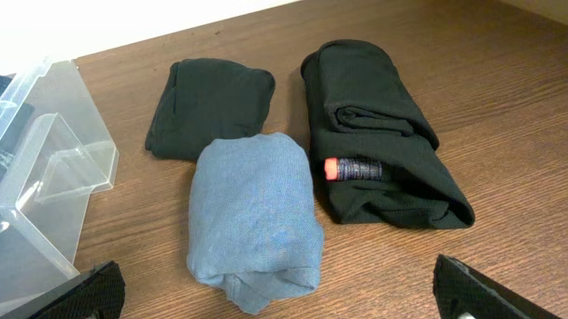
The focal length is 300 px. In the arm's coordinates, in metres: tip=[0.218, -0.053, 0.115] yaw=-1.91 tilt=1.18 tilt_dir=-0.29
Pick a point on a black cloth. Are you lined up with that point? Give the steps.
Black cloth: at (369, 124)
Where the gripper would land if it went straight down: below the image
Gap right in the image ≈ 0.077 m
Gap up in the image ≈ 0.163 m
Image right, in the arm's axes = (cos(yaw), sin(yaw)) = (cos(-1.91), sin(-1.91)) = (-0.333, -0.943)
Image up, in the arm's axes = (-sin(yaw), cos(yaw)) = (0.943, -0.333)
Move = gap right · image right + gap up · image up = 0.077 · (-0.333, -0.943) + 0.163 · (0.943, -0.333) = (0.128, -0.127) m
New position = tip + move = (0.218, -0.053) + (0.128, -0.127) = (0.346, -0.180) m
Length of the move = √(0.128² + (-0.127)²) = 0.180 m
Lined up (within 0.02 m)? 0.180 ≥ 0.02, so no
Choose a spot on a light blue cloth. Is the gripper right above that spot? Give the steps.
Light blue cloth: at (255, 248)
Where the gripper would land if it went straight down: below the image
Gap right in the image ≈ -0.015 m
Gap up in the image ≈ 0.049 m
Image right, in the arm's axes = (cos(yaw), sin(yaw)) = (cos(-1.91), sin(-1.91)) = (-0.333, -0.943)
Image up, in the arm's axes = (-sin(yaw), cos(yaw)) = (0.943, -0.333)
Move = gap right · image right + gap up · image up = -0.015 · (-0.333, -0.943) + 0.049 · (0.943, -0.333) = (0.051, -0.002) m
New position = tip + move = (0.218, -0.053) + (0.051, -0.002) = (0.269, -0.055) m
Length of the move = √(0.051² + (-0.002)²) = 0.051 m
Lined up (within 0.02 m)? 0.051 ≥ 0.02, so no
